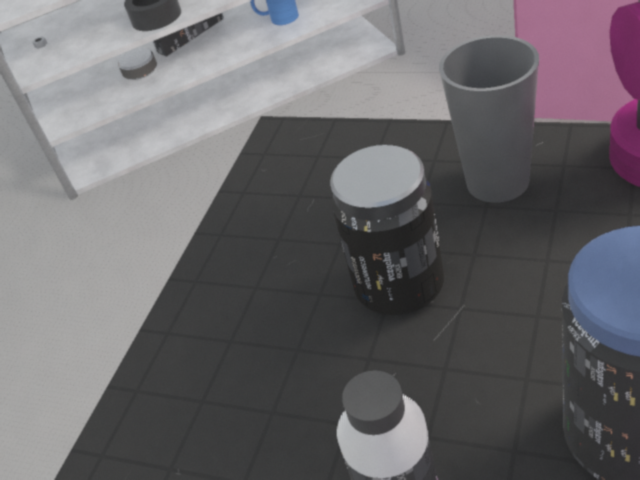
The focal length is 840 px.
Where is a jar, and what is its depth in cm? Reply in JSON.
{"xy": [388, 229], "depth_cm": 51.7}
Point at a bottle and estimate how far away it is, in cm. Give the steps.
Position in the image: (383, 431)
Endpoints: (338, 438), (424, 420)
Size in pixels = sqrt((424 - 338)^2 + (438 - 420)^2) = 88 px
Physical size ≈ 4.5 cm
Distance from the camera = focal length * physical size / size in pixels = 840 * 4.5 / 88 = 43.0 cm
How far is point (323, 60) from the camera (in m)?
2.073
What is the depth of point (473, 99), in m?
0.567
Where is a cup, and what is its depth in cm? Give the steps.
Position in the image: (492, 112)
Endpoints: (489, 36), (489, 201)
Size in pixels = 201 - 36 = 165 px
Physical size ≈ 12.2 cm
Distance from the camera = focal length * physical size / size in pixels = 840 * 12.2 / 165 = 62.1 cm
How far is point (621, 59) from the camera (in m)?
0.581
